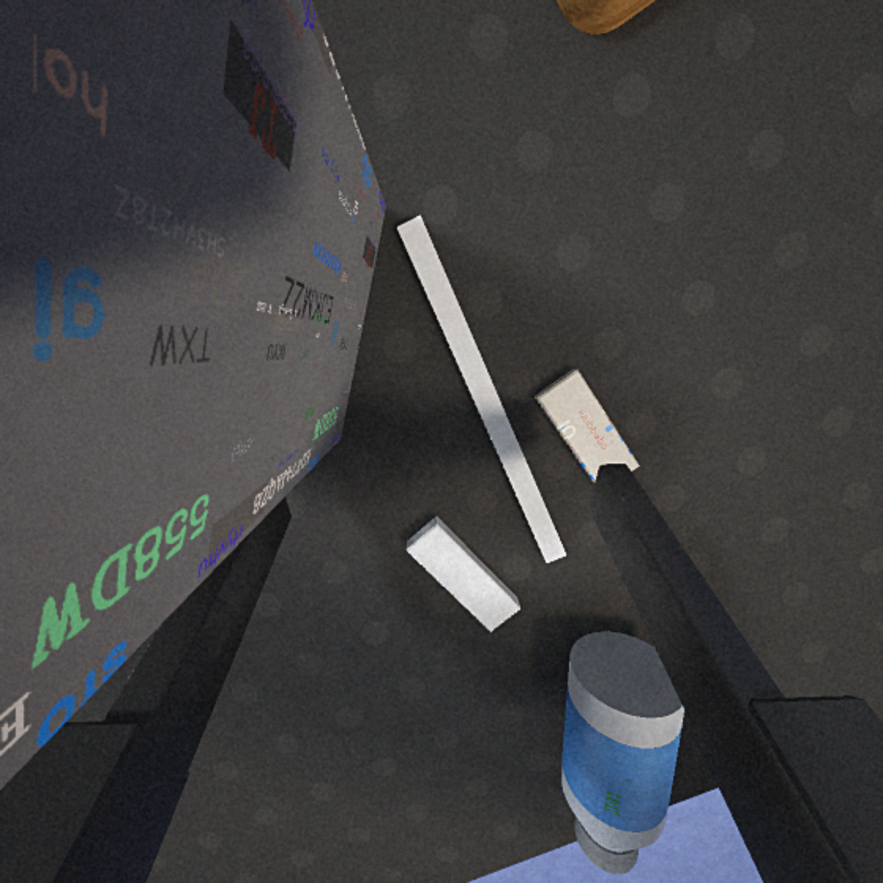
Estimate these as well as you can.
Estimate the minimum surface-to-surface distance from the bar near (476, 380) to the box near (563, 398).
1.4 centimeters.
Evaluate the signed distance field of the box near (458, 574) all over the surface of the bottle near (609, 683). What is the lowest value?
3.1 centimeters.
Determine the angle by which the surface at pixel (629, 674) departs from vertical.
0 deg.
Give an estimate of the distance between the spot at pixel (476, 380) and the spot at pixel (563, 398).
3.7 centimeters.
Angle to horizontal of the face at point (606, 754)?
38 deg.
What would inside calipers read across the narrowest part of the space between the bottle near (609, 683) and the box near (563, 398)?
7.7 centimeters.
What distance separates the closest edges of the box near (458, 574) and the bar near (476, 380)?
2.3 centimeters.
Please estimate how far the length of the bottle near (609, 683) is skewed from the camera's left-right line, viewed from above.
89 deg.
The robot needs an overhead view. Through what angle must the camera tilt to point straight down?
14 deg.
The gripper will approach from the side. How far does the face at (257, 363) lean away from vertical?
0 deg.
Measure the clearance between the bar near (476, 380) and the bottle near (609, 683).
4.5 centimeters.
